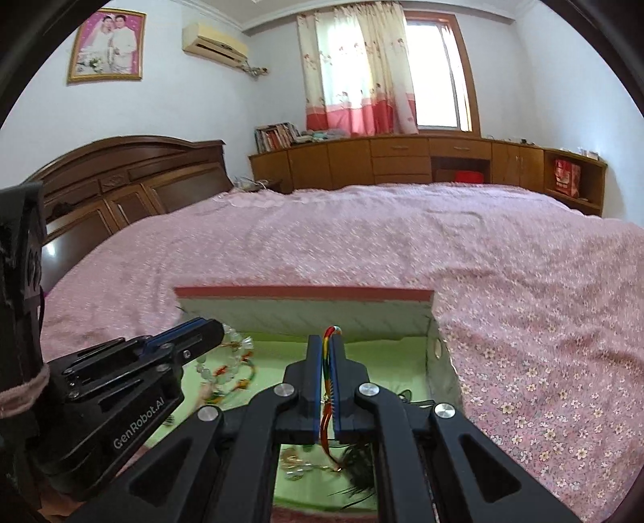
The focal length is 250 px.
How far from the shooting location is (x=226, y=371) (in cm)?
24.2

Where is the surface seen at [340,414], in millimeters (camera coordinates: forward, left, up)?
(71, -6, -43)

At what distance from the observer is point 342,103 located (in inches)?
76.96

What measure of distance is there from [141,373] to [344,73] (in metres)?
2.67

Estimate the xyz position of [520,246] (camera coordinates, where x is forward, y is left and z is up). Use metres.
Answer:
(0.322, -0.340, 0.057)

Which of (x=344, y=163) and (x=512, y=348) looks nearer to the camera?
(x=512, y=348)

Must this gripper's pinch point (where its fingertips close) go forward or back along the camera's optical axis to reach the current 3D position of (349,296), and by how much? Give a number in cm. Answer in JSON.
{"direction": "forward", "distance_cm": 7.7}

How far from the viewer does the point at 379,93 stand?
173.5 centimetres

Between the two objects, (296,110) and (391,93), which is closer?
(391,93)

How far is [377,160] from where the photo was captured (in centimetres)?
190.9

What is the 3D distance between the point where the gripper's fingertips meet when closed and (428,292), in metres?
0.10

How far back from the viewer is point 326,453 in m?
0.15

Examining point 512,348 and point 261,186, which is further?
point 261,186

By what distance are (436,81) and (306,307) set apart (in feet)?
9.06

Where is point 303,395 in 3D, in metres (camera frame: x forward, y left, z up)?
(0.079, 0.007, -0.040)

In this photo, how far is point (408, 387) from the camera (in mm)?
199

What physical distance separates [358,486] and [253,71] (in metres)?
3.02

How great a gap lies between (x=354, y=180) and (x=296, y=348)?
2.05 metres

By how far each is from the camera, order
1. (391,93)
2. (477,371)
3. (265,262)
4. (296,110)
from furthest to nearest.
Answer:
(296,110), (391,93), (265,262), (477,371)

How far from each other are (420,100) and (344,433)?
273.7 cm

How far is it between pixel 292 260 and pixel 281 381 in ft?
0.80

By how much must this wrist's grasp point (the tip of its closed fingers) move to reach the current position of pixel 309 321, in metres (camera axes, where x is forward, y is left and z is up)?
(0.104, 0.014, -0.004)

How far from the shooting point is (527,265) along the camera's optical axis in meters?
0.28

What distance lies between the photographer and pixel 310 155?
2012 millimetres

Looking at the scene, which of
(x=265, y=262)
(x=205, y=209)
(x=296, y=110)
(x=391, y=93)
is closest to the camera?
(x=265, y=262)

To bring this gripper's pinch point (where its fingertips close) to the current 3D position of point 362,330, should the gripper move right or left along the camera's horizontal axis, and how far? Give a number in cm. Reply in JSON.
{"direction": "right", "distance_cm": 3.5}

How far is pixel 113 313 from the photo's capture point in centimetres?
37.2
